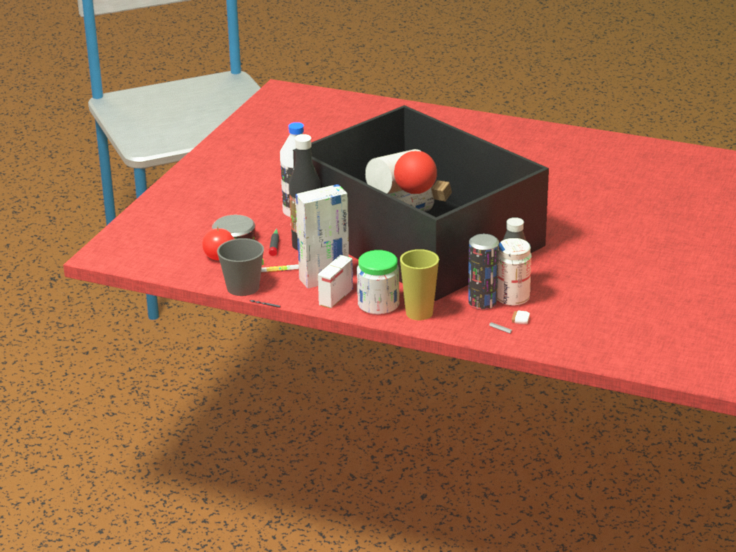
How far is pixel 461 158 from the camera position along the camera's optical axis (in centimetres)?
327.4

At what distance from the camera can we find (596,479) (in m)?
3.583

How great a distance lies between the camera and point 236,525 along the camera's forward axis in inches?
136.34

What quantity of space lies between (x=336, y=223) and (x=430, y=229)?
0.608 feet

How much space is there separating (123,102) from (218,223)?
3.678ft

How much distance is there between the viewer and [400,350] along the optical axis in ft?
13.249

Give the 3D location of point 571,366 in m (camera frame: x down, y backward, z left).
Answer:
(0.157, -2.824, -0.352)

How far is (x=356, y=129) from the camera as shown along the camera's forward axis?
3280mm

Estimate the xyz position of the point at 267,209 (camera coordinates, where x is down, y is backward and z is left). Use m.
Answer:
(-0.136, -3.337, 0.206)

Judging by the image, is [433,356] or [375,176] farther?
[433,356]

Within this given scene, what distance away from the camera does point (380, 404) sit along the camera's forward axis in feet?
12.599

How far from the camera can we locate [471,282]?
2969mm

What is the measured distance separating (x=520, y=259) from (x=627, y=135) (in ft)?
2.558

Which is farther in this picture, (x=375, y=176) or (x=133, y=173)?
(x=133, y=173)

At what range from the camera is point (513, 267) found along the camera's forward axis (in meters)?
2.950

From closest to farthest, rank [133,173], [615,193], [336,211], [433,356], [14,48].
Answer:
[336,211] < [615,193] < [433,356] < [133,173] < [14,48]

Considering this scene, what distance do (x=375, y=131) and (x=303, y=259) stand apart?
1.322 ft
